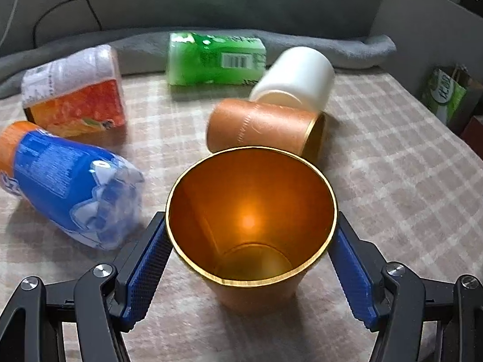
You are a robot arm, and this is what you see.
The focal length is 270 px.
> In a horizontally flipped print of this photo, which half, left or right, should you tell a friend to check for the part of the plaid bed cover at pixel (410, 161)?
left
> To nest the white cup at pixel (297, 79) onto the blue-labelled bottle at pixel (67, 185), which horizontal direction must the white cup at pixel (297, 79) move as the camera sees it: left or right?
left
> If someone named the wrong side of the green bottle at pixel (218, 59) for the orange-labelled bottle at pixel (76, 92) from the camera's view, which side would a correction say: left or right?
left
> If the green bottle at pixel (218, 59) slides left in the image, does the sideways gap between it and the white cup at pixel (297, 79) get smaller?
no
